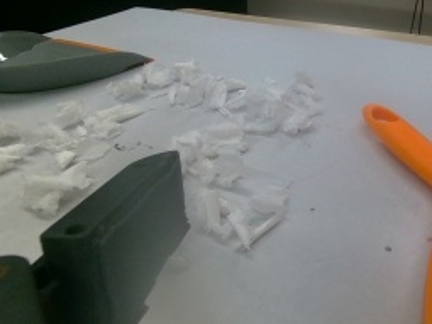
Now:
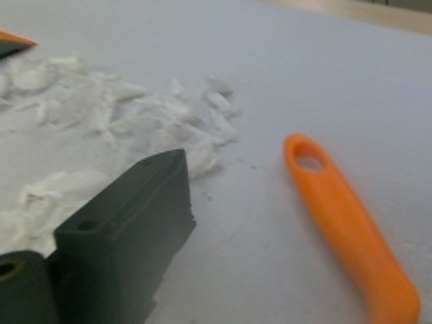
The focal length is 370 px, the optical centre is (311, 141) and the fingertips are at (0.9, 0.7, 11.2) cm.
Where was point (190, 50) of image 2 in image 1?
[276, 59]
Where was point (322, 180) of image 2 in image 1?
[396, 127]
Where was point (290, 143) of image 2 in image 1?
[368, 108]
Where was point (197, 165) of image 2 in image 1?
[297, 126]
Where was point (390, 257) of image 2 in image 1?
out of view
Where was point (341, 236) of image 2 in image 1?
[415, 160]
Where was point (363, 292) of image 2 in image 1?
out of view
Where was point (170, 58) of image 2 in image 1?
[261, 64]
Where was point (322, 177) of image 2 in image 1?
[396, 125]
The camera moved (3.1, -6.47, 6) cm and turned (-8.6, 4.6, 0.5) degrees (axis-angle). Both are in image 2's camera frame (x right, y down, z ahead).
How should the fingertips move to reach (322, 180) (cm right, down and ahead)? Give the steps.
Match in image 1: (396, 127)
Lens distortion: small
Corrected for the turn = (396, 127) rotated by (8.6, -4.6, -0.5) degrees = (366, 71)
Parallax in y = 71 - 180 = -109 px
Pixels from centre = 71 - 141 = -70 px
Depth = (focal length · move down - pixels from centre · move ahead) / parallax = (370 · (-6.47) - (-70) · 6) / (-109) = (-2393.9 - (-420)) / (-109) = -1973.9 / (-109) = 18.1 cm
Right of the camera = (x - centre x) · depth / focal length = (322 - 311) · 18.1 / 370 = 0.5 cm
Down from the camera = (y - centre y) · depth / focal length = (180 - 141) · 18.1 / 370 = 1.9 cm
Offset = (right, down, depth) - fingertips = (0.5, 1.9, 18.1) - (0.9, 0.7, 11.2) = (-0.4, 1.2, 6.9) cm
Would closing now pinch that exact spot? no
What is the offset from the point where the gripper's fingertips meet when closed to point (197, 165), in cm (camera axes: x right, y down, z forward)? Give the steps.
Match in image 1: (297, 126)
Lens distortion: small
Corrected for the turn = (297, 126) rotated by (8.6, -4.6, -0.5) degrees = (266, 70)
Parallax in y = 70 - 165 = -95 px
Pixels from centre = 70 - 141 = -71 px
Depth = (focal length · move down - pixels from centre · move ahead) / parallax = (370 · (-6.47) - (-71) · 6) / (-95) = (-2393.9 - (-426)) / (-95) = -1967.9 / (-95) = 20.7 cm
Right of the camera = (x - centre x) · depth / focal length = (197 - 311) · 20.7 / 370 = -6.4 cm
Down from the camera = (y - centre y) · depth / focal length = (165 - 141) · 20.7 / 370 = 1.3 cm
Offset = (right, down, depth) - fingertips = (-6.4, 1.3, 20.7) - (0.9, 0.7, 11.2) = (-7.3, 0.6, 9.5) cm
Would closing now pinch that exact spot? no
